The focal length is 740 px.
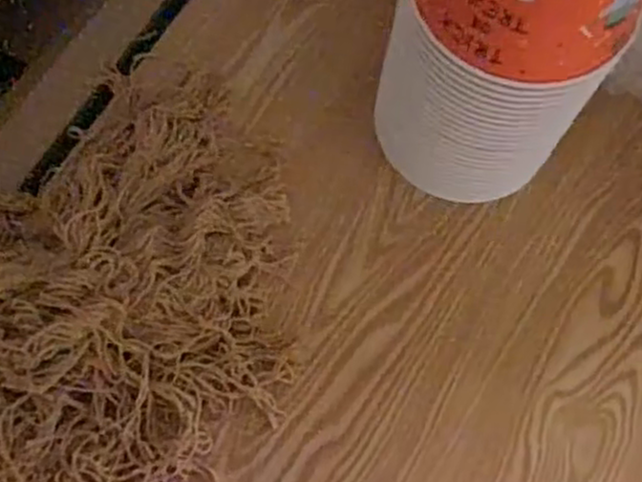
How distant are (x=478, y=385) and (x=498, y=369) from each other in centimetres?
2.2

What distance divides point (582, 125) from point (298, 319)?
1.058ft

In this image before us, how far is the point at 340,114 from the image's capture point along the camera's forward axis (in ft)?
2.28

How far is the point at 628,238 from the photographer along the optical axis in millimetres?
667

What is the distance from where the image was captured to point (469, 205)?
668 millimetres

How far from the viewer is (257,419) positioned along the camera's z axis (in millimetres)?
579

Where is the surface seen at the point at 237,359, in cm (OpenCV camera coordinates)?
(-6.8, 9.4, 58.5)

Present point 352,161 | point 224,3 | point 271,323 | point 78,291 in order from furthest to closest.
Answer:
point 224,3
point 352,161
point 271,323
point 78,291

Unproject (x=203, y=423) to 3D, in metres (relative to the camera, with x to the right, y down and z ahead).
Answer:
(-0.093, 0.142, 0.570)

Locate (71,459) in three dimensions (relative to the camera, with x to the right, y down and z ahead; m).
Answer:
(-0.189, 0.165, 0.550)

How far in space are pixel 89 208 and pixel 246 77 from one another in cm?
21.3

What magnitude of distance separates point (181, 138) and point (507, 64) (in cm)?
28.9

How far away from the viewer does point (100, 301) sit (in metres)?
0.55

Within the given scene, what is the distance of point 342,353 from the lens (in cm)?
61.5

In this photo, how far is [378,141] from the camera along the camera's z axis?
683 mm

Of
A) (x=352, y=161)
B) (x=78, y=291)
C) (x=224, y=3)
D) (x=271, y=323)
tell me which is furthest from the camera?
(x=224, y=3)

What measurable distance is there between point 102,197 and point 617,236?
448mm

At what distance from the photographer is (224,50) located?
72.3 cm

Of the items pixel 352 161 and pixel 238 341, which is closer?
pixel 238 341

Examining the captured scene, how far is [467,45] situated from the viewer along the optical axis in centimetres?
49.3

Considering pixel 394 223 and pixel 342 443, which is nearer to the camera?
pixel 342 443

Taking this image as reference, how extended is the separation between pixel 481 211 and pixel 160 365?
311 mm

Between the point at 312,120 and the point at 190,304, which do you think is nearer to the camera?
the point at 190,304
